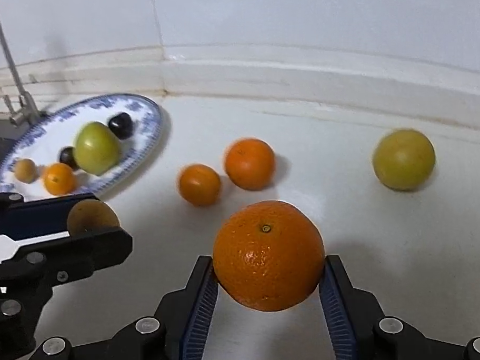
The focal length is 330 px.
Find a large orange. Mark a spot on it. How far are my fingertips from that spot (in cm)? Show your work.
Where the fingertips would meet: pixel (271, 265), depth ≈ 12.9 cm
Large orange: pixel (269, 256), depth ≈ 10.1 cm
Ahead = object depth − fingertip depth = 10.1 − 12.9 = -2.8 cm
Right of the fingertips ≈ -0.1 cm
Down from the fingertips ≈ -1.1 cm
Total distance = √(ahead² + right² + down²) = √((-2.8)² + (-0.1)² + (-1.1)²) = 3.0 cm
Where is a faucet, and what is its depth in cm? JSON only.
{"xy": [5, 46], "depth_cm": 31.8}
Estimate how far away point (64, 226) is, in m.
0.14
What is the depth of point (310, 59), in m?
0.34
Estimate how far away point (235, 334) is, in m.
0.17
